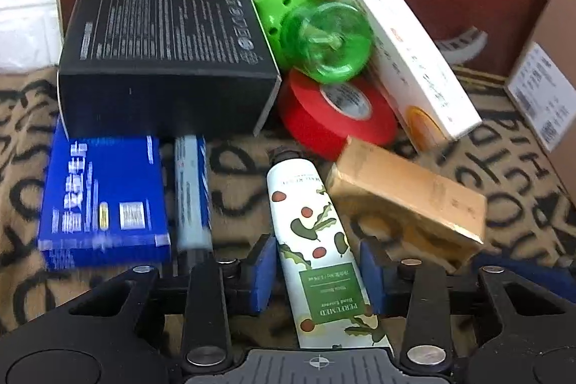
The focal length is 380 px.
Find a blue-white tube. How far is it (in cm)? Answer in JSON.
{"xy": [190, 193], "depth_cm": 16.0}
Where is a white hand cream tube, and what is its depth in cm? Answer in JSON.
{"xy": [318, 247], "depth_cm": 14.0}
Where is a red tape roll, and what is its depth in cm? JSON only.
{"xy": [336, 113], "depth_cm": 20.6}
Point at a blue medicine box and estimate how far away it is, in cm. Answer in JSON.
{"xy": [102, 200], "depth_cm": 13.7}
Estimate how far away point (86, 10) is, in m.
0.145
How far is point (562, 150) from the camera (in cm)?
24.9
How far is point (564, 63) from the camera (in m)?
0.242
